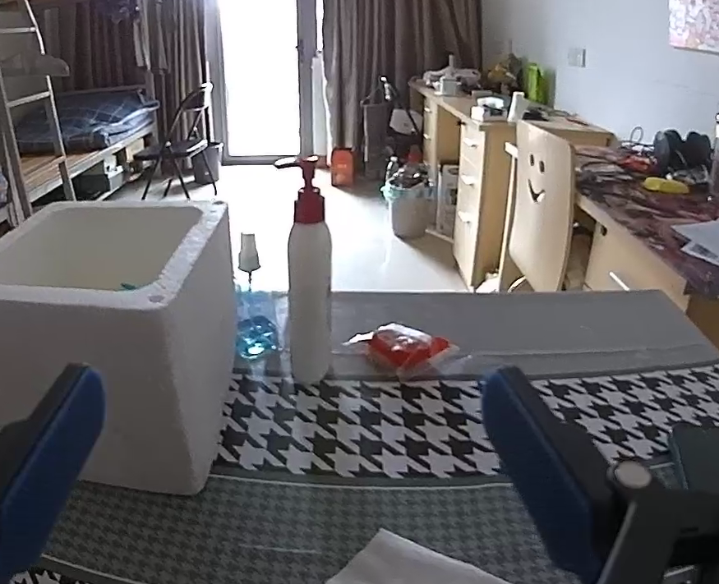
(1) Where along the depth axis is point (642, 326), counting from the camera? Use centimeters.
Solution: 52.5 cm
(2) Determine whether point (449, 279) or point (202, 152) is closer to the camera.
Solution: point (449, 279)
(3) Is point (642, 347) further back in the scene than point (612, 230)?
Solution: no
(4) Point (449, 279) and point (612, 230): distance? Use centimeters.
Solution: 139.0 cm
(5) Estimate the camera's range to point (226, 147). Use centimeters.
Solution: 376.3 cm
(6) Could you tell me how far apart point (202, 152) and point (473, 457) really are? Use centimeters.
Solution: 315.9 cm
